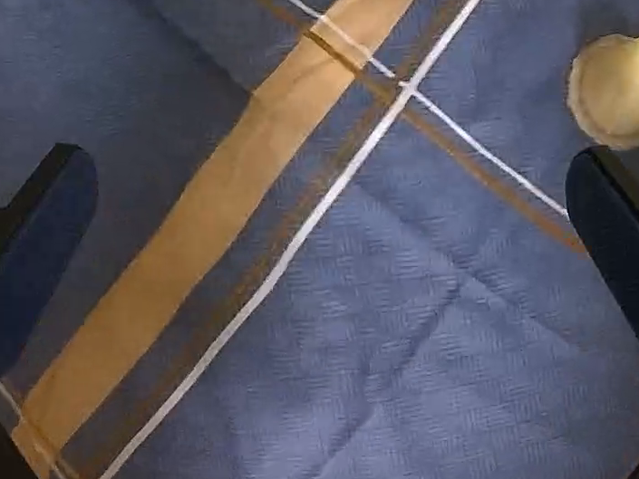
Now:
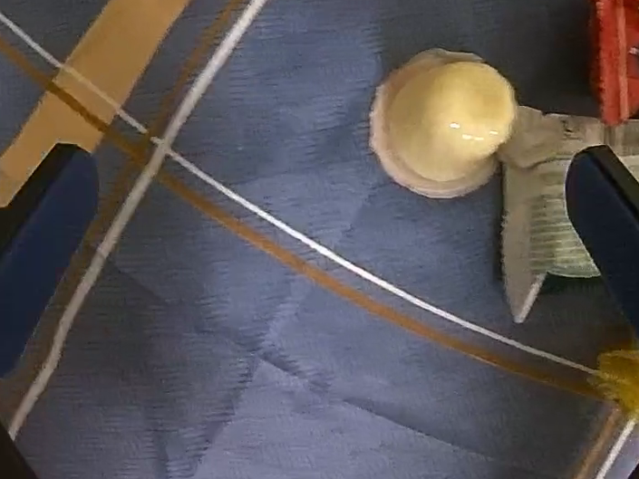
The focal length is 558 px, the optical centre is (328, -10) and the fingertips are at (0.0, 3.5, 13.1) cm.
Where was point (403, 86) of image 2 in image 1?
[594, 58]
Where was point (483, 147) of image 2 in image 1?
out of view
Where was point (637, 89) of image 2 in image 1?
out of view
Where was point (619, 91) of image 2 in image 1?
out of view
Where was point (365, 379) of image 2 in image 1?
[552, 299]
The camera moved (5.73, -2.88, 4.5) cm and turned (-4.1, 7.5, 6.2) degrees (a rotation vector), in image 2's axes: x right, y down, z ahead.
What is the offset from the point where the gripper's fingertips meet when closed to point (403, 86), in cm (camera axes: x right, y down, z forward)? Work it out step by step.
Match in image 1: (594, 58)
Lens distortion: too large to triangulate
Depth ≈ 17.0 cm
Right of the camera = (x − centre x) × depth ÷ focal length = (403 − 328) × 17.0 ÷ 558 = 2.3 cm
Down from the camera = (y − centre y) × depth ÷ focal length = (86 − (-10)) × 17.0 ÷ 558 = 2.9 cm
From the fingertips = (right, down, depth) − fingertips = (2.3, 2.9, 17.0) − (0.0, 3.5, 13.1) = (2.3, -0.6, 3.9) cm
Would closing now pinch that exact spot? no
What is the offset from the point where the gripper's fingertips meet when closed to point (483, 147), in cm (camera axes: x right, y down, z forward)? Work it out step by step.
Match in image 1: out of view, so can't triangulate
Depth ≈ 14.4 cm
Right of the camera ≈ 4.2 cm
Down from the camera ≈ 4.3 cm
From the fingertips = (right, down, depth) − fingertips = (4.2, 4.3, 14.4) − (0.0, 3.5, 13.1) = (4.2, 0.8, 1.3) cm
Would closing now pinch that exact spot? maybe
